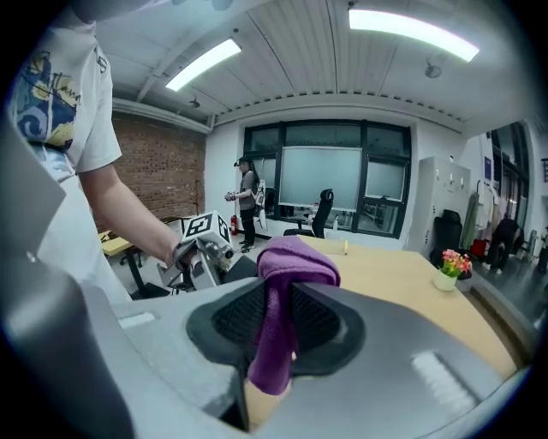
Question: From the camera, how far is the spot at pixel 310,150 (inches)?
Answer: It's about 89.4 in away.

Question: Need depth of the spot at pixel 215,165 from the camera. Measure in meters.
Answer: It's 2.734 m away.

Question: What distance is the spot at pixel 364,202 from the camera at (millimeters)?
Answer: 2104 mm from the camera.

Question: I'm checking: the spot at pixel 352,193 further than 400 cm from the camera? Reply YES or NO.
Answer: NO

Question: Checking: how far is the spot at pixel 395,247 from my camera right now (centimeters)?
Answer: Close to 179.2 cm.

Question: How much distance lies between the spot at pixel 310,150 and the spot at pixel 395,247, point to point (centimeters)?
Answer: My estimate is 234.0 cm.

